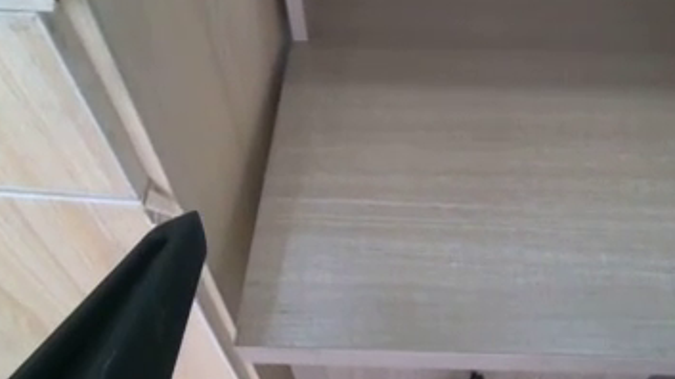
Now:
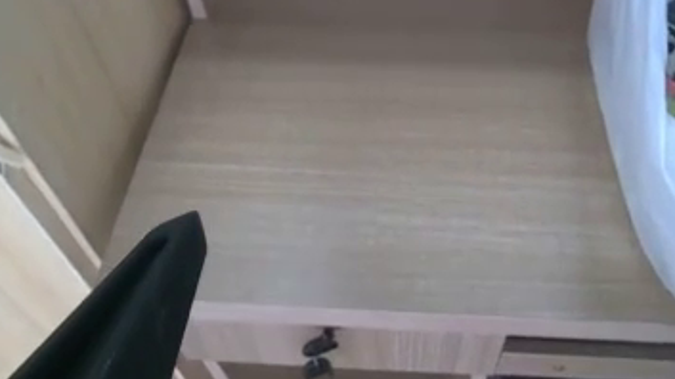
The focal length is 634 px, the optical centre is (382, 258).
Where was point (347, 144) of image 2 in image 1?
[477, 175]
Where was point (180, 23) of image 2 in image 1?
[281, 48]
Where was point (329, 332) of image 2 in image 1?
[478, 376]
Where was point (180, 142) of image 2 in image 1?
[303, 176]
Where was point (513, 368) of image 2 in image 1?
out of view
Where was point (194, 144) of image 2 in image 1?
[317, 178]
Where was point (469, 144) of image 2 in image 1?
[604, 173]
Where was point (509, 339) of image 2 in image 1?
out of view
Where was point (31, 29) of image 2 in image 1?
[183, 68]
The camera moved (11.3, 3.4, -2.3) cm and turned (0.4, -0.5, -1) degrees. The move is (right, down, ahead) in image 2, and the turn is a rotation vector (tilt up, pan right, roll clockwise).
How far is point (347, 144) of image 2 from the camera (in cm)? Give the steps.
Match in image 1: (477, 175)
Lens distortion: small
Corrected for the turn = (477, 175) rotated by (-0.4, 0.5, 1) degrees = (484, 181)
Parallax in x = 484 − 347 = 137 px
Pixels from centre = 484 − 382 = 102 px
Depth = (focal length × move right − pixels from centre × move ahead) ÷ parallax = (634 × 11.3 − 102 × (-2.3)) ÷ 137 = (7164.2 − (-234.6)) ÷ 137 = 7398.8 ÷ 137 = 54.0 cm
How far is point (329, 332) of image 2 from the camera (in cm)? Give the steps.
Match in image 1: (478, 376)
Lens distortion: small
Corrected for the turn = (478, 376) rotated by (-0.4, 0.5, 1) degrees = (482, 382)
Parallax in x = 482 − 329 = 153 px
Pixels from centre = 482 − 382 = 100 px
Depth = (focal length × move right − pixels from centre × move ahead) ÷ parallax = (634 × 11.3 − 100 × (-2.3)) ÷ 153 = (7164.2 − (-230)) ÷ 153 = 7394.2 ÷ 153 = 48.3 cm
